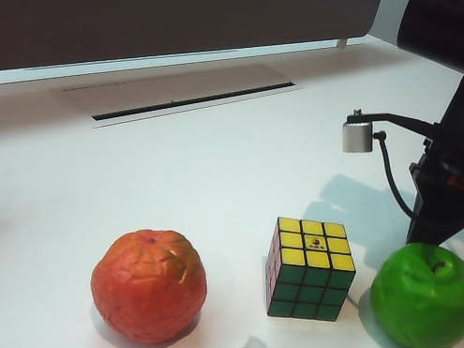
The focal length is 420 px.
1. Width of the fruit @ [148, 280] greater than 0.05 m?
Yes.
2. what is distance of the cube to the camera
Approximately 0.309 m.
